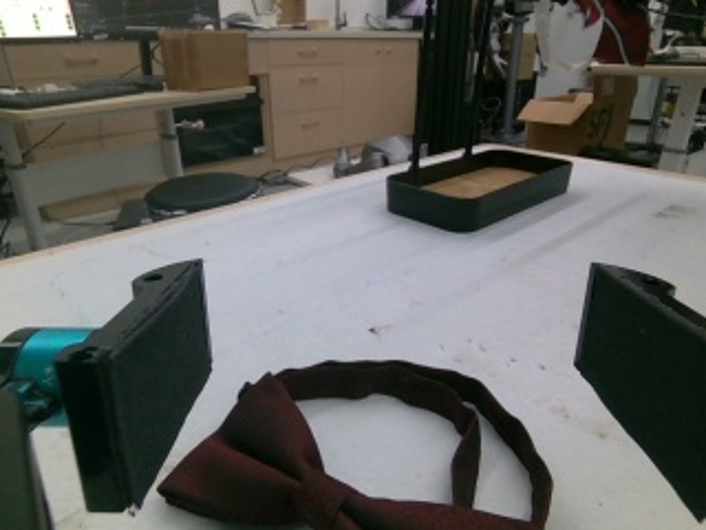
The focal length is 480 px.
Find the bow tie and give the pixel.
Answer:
[343,453]

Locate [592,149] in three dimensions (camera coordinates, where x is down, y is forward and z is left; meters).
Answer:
(-0.525, 2.177, -1.085)

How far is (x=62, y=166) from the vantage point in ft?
5.395

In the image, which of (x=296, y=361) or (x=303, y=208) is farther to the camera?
(x=303, y=208)

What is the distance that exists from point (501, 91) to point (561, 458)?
366.7 centimetres

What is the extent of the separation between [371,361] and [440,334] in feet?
0.194

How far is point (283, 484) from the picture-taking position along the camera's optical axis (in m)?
0.150

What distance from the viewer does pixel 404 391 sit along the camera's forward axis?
215 mm

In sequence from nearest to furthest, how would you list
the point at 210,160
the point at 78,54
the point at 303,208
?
the point at 303,208 → the point at 78,54 → the point at 210,160

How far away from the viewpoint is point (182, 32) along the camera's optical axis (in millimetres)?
1486

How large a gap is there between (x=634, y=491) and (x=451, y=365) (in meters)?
0.091

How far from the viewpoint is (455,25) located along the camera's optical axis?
7.828ft

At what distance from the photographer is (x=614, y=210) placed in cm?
45.1

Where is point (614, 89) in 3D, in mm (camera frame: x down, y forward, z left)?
(-797, 2176, -1187)

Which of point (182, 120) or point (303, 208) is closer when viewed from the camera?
point (303, 208)

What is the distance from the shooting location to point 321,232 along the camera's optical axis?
0.401 meters

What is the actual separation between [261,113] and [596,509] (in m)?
2.897

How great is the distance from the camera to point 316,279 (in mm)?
325
